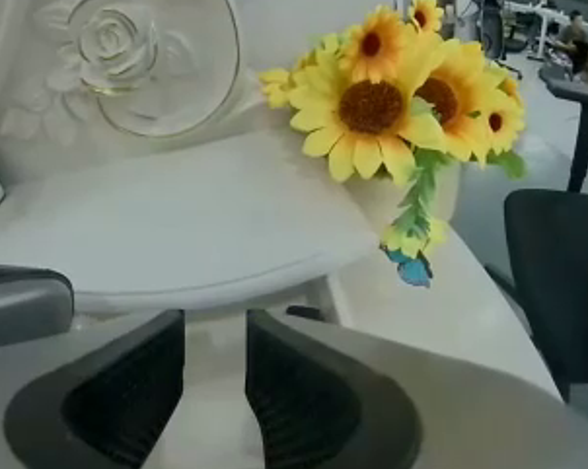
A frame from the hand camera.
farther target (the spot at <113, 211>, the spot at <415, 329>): the spot at <415, 329>
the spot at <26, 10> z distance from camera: 10.1 centimeters
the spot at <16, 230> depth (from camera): 15.4 centimeters
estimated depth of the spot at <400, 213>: 16.2 centimeters
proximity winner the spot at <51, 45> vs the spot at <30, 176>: the spot at <51, 45>
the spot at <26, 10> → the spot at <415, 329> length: 33.9 centimeters
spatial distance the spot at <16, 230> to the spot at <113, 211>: 8.2 centimeters
